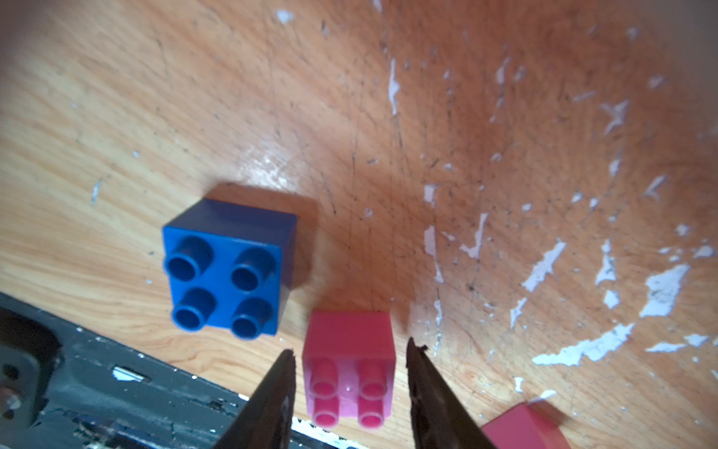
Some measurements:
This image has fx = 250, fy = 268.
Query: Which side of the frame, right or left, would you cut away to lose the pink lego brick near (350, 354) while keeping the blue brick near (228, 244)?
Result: Right.
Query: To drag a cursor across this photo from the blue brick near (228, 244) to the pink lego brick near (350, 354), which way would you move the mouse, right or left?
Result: Right.
